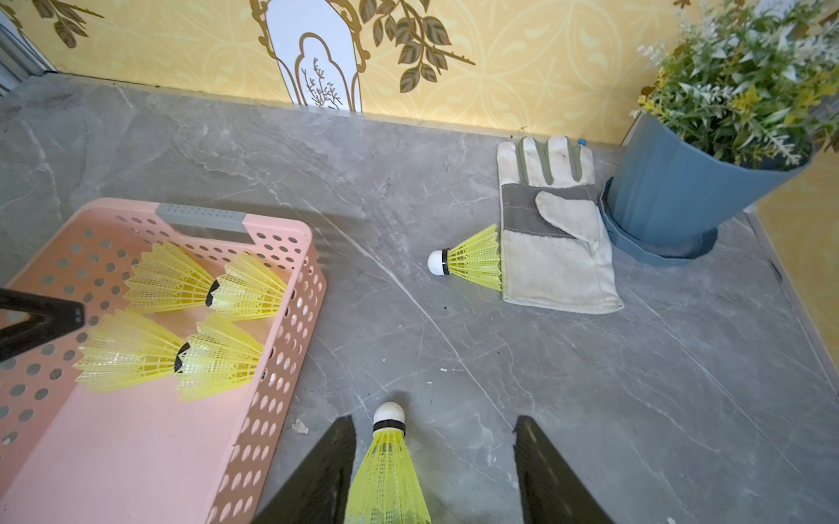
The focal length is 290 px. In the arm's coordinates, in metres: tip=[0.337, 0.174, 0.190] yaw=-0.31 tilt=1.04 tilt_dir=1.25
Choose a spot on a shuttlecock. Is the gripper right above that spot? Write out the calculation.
Shuttlecock: pixel (470, 260)
Where the gripper would land: (426, 456)
Error right in the picture ≈ 0.043 m
Error up in the picture ≈ 0.158 m
Picture right, in the arm's axes = (cos(yaw), sin(yaw)) = (cos(-0.31), sin(-0.31)) = (0.952, -0.305)
Picture up, in the arm's axes = (-sin(yaw), cos(yaw)) = (0.305, 0.952)
Move = error right × picture right + error up × picture up = 0.043 × (0.952, -0.305) + 0.158 × (0.305, 0.952) = (0.089, 0.137) m
Target = tip + move = (0.337, 0.174) + (0.089, 0.137) = (0.426, 0.311) m
Distance to move = √(0.089² + 0.137²) = 0.163 m
Lined up (within 0.02 m)? 0.163 ≥ 0.02, so no
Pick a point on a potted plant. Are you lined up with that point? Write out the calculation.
Potted plant: pixel (729, 132)
Where the gripper would land: (426, 456)
Error right in the picture ≈ 0.262 m
Error up in the picture ≈ 0.224 m
Picture right, in the arm's axes = (cos(yaw), sin(yaw)) = (cos(-0.31), sin(-0.31)) = (0.952, -0.305)
Picture up, in the arm's axes = (-sin(yaw), cos(yaw)) = (0.305, 0.952)
Move = error right × picture right + error up × picture up = 0.262 × (0.952, -0.305) + 0.224 × (0.305, 0.952) = (0.318, 0.133) m
Target = tip + move = (0.337, 0.174) + (0.318, 0.133) = (0.655, 0.307) m
Distance to move = √(0.318² + 0.133²) = 0.345 m
Lined up (within 0.02 m)? 0.345 ≥ 0.02, so no
